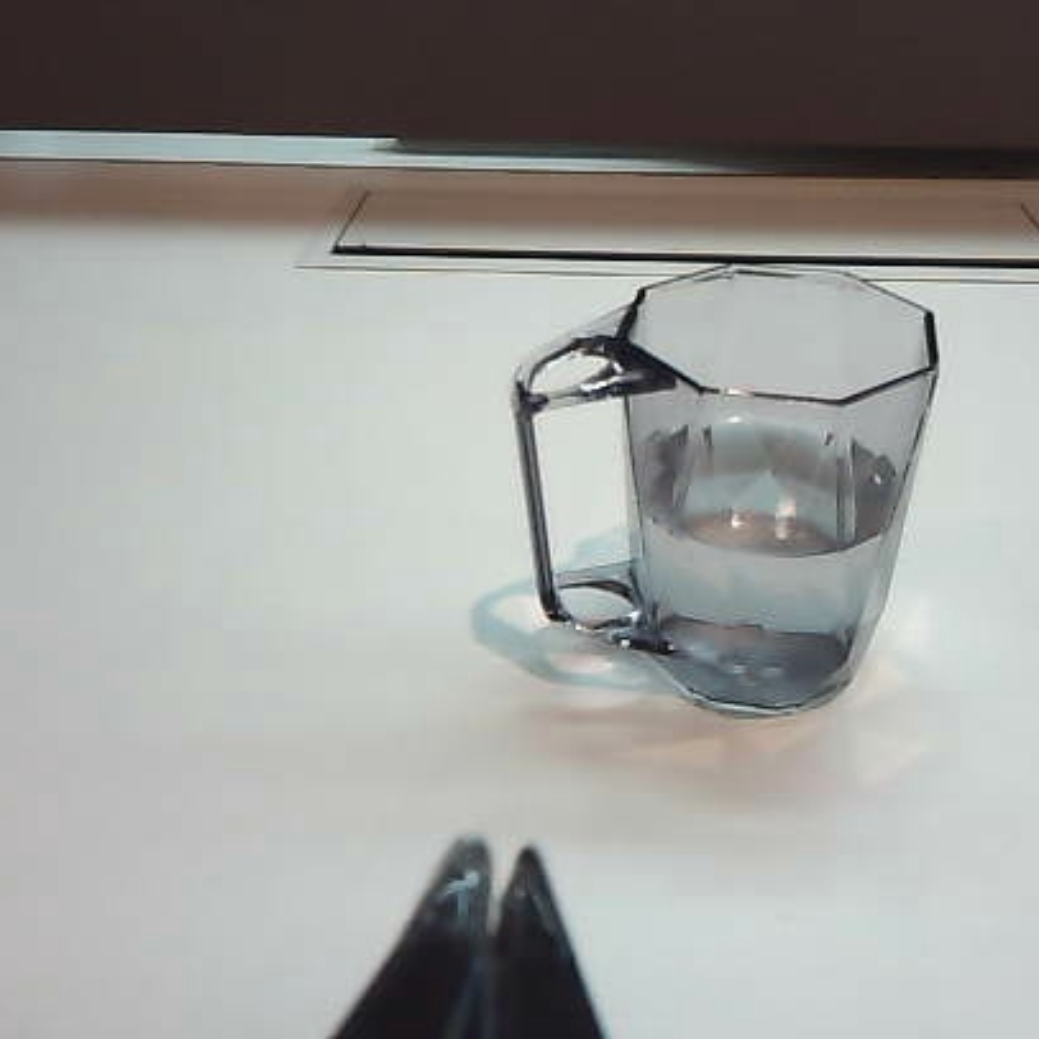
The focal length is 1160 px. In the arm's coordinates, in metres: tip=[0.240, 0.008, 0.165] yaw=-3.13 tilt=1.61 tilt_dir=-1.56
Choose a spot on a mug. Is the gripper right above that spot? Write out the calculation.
Mug: pixel (774, 490)
Where the gripper would land: below the picture
Offset right in the picture ≈ 0.045 m
Offset up in the picture ≈ 0.172 m
Picture right, in the arm's axes = (cos(yaw), sin(yaw)) = (cos(-3.13), sin(-3.13)) = (-1.000, -0.012)
Picture up, in the arm's axes = (-sin(yaw), cos(yaw)) = (0.012, -1.000)
Move = offset right × picture right + offset up × picture up = 0.045 × (-1.000, -0.012) + 0.172 × (0.012, -1.000) = (-0.043, -0.173) m
New position = tip + move = (0.240, 0.008) + (-0.043, -0.173) = (0.197, -0.165) m
Distance to move = √((-0.043)² + (-0.173)²) = 0.178 m
Lined up (within 0.02 m)? 0.178 ≥ 0.02, so no
